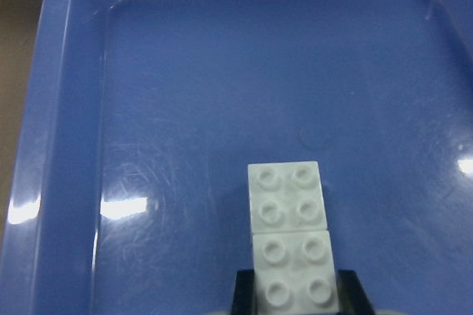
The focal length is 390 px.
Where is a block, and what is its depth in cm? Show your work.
Position in the image: (285, 189)
Edge pixels: (249, 199), (322, 195)
Size in pixels = √((322 − 249)² + (199 − 195)²) = 73 px
True size ≈ 3.2 cm
Depth = focal length × true size ÷ size in pixels = 390 × 3.2 ÷ 73 = 17.1 cm
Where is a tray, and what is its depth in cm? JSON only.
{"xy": [184, 71], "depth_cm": 22.3}
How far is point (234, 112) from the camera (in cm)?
21.1
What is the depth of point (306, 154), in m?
0.200
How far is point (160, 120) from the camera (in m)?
0.206
